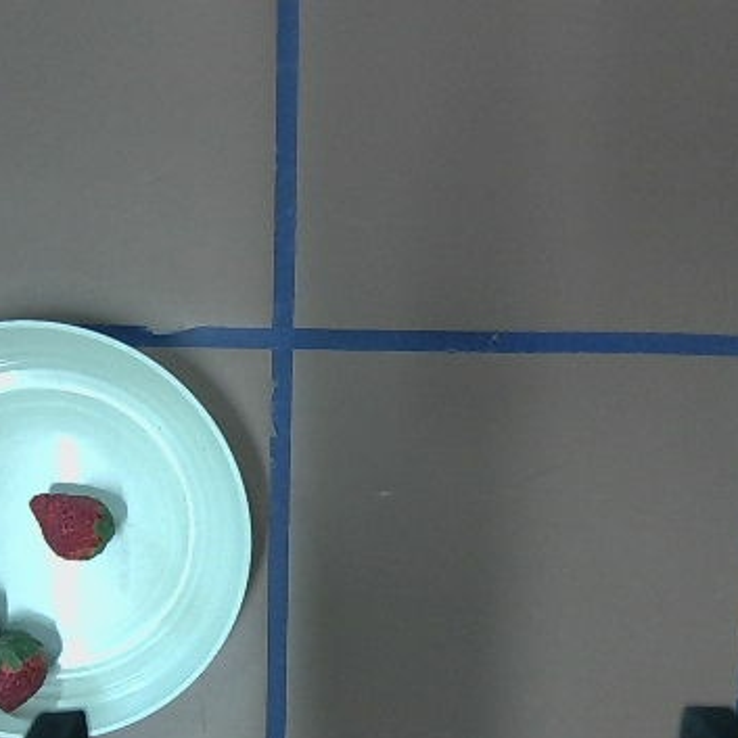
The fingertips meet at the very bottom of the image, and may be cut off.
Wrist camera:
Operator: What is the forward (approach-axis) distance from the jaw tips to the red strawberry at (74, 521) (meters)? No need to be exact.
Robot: Something like 0.28 meters.
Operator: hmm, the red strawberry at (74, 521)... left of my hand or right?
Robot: Left, judging by the image.
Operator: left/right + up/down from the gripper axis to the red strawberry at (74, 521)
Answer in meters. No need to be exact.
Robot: Shift 0.13 meters to the left and 0.03 meters down.
